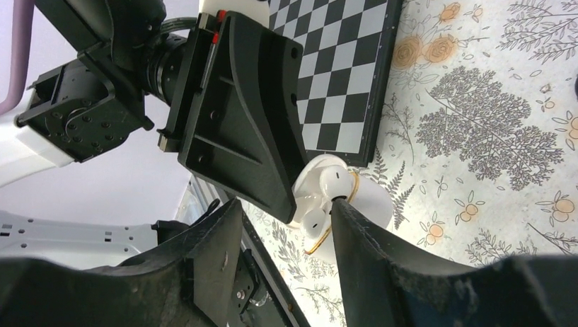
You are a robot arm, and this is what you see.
Point (13, 88) is at a depth of 23.8 centimetres.
The scene depth at point (199, 160) is 19.7 centimetres.
The distance from point (494, 144) to point (76, 207) is 80.1 centimetres.
The vector from point (44, 64) to point (13, 88) has a length of 39.2 centimetres.
